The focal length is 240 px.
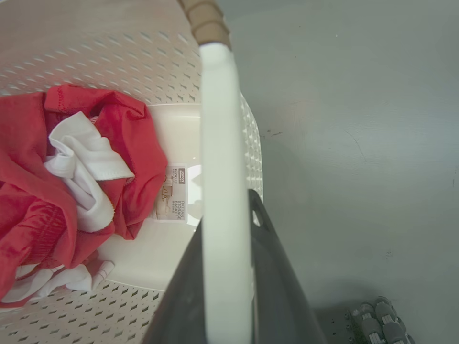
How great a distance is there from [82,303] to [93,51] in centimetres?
20.2

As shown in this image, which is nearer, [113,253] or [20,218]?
[20,218]

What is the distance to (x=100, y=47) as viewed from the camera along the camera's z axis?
16.4 cm

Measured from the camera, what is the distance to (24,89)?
0.682 feet

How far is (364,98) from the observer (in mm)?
307

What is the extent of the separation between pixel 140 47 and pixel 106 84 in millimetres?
63

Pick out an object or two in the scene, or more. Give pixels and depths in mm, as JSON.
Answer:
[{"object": "small label", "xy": [173, 193], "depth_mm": 240}]

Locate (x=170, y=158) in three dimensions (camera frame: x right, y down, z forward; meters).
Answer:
(-0.057, -0.013, 0.238)

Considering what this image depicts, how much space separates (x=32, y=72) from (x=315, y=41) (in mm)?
317

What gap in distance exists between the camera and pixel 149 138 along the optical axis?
0.728 ft

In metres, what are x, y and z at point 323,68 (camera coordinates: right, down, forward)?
(0.129, -0.142, 0.323)

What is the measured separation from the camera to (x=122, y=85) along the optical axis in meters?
0.204

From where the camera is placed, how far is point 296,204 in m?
0.329

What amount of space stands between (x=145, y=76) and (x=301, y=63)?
23.1 centimetres

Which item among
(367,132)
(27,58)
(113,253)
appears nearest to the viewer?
(27,58)

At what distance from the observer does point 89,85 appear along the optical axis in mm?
207

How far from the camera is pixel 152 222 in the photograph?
24.0cm

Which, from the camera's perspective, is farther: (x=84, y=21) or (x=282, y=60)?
(x=282, y=60)
